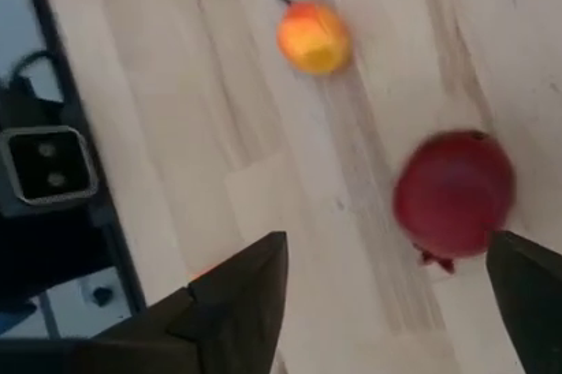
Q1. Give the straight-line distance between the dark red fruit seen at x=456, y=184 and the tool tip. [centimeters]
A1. Roughly 4.8 cm.

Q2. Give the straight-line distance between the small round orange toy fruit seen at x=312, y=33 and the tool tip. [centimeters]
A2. Roughly 10.4 cm.

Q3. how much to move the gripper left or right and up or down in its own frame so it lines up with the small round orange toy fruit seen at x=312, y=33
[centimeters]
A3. 2.3 cm to the left; 4.6 cm up.

